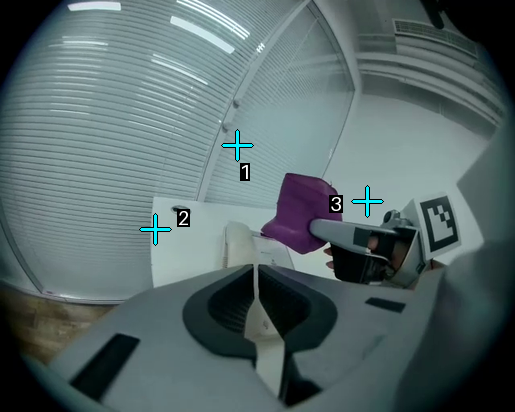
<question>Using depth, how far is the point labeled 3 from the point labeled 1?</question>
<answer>112.1 cm</answer>
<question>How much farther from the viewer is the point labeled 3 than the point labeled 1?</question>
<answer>35.9 cm</answer>
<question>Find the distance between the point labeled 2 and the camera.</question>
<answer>24.0 cm</answer>
